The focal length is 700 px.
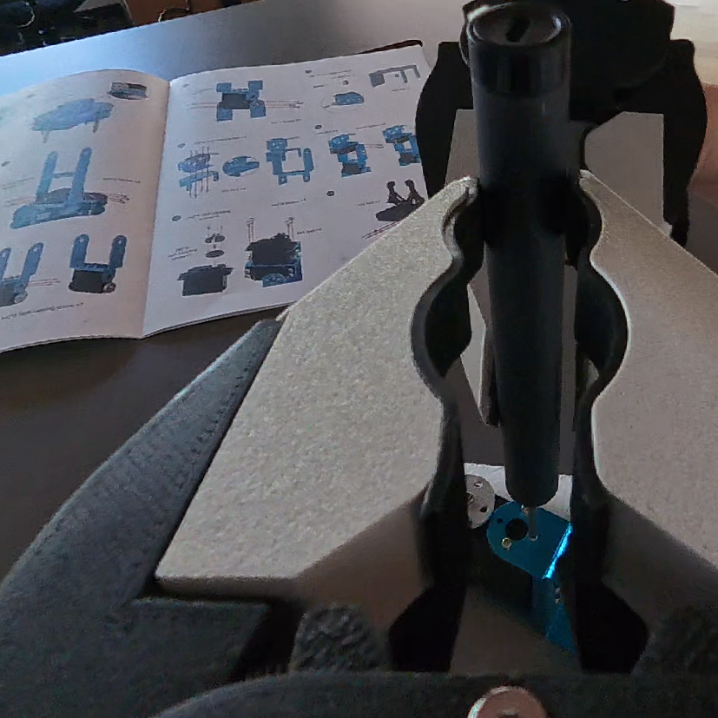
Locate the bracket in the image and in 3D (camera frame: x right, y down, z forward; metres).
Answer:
(540, 576), at (0.065, 0.071, 0.243)

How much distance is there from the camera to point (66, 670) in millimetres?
70

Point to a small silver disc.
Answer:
[480,490]

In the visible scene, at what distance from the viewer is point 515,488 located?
0.651 feet

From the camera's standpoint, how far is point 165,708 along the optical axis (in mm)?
66

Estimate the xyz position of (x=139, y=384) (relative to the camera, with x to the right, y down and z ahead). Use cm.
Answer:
(-10.1, 0.6, 40.0)

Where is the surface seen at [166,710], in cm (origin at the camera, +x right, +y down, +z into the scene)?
(-1.3, 2.6, 6.5)

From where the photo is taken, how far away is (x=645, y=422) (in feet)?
0.249

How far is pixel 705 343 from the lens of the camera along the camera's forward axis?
0.272ft

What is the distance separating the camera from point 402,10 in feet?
2.103

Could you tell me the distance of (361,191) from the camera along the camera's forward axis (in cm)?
47.2

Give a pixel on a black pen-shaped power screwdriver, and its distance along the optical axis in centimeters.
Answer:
[523, 134], 10.7 centimeters

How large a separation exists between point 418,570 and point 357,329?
3.3 centimetres

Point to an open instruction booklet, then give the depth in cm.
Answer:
[58, 206], 48.6 cm

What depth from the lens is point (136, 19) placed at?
9.157ft
